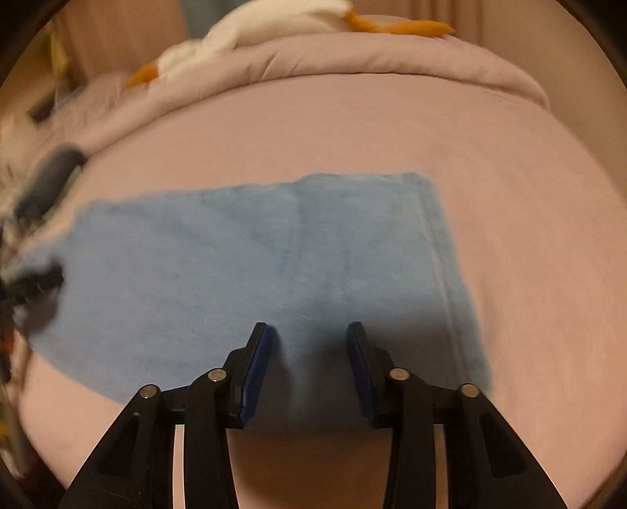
Judge whether the broad rectangle at (234, 266) lies more than 400 mm away from the camera. Format: JSON
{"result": false}
How far from the camera would you say pixel (240, 199) is? Report lengths in mm. Format: JSON
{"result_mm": 206}
Which one is less deep in the scene, pixel (282, 250) or pixel (237, 98)? Format: JSON
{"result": "pixel (282, 250)"}
need distance pixel (319, 121) to the broad rectangle at (234, 266)
Report lengths in mm. Format: JSON
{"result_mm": 234}
Please tell me the depth of pixel (198, 275) as seen from the camera. Report lengths in mm. Format: JSON
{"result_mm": 176}
dist pixel (349, 107) to pixel (198, 275)? Report lengths in mm. Format: JSON
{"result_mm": 305}
How far is pixel (108, 323) from where the picture was taken? Report lengths in mm. Format: JSON
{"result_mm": 165}
how about pixel (319, 121), is it farther than 700 mm from the camera
Format: JSON
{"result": false}
